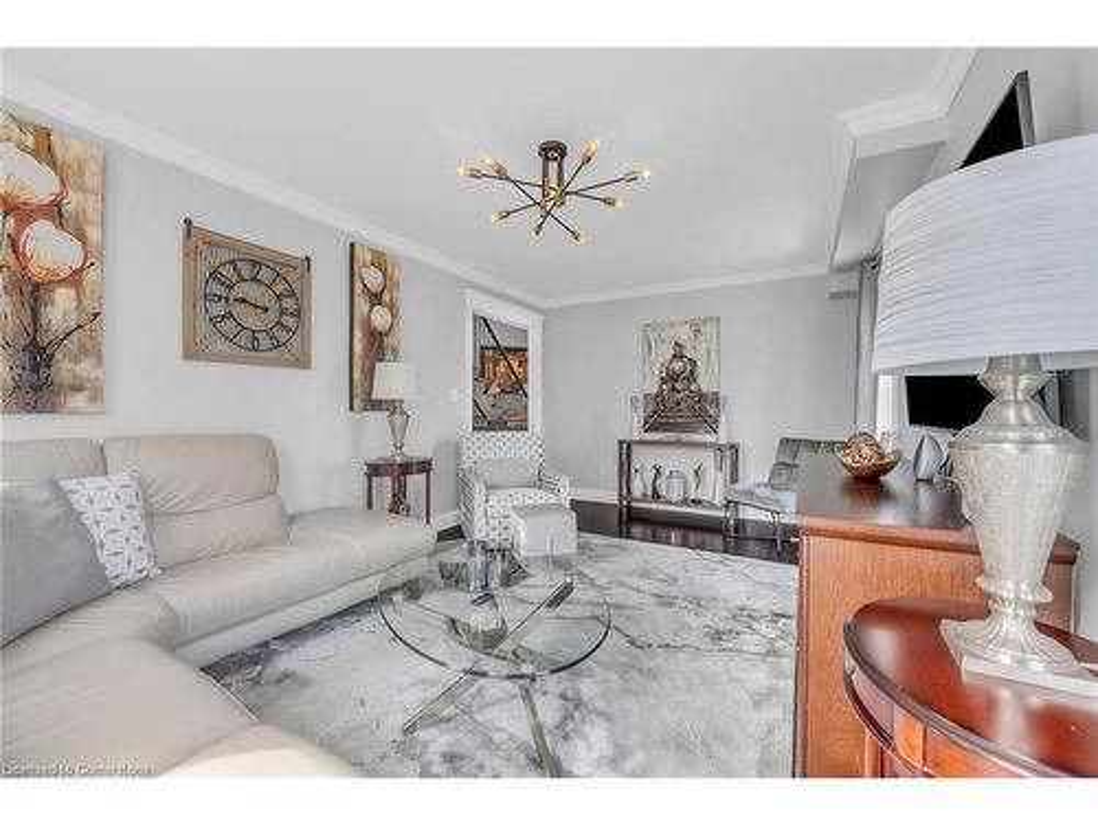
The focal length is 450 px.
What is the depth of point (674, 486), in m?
4.477
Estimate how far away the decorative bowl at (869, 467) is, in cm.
159.4
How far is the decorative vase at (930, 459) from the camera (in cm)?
154.8
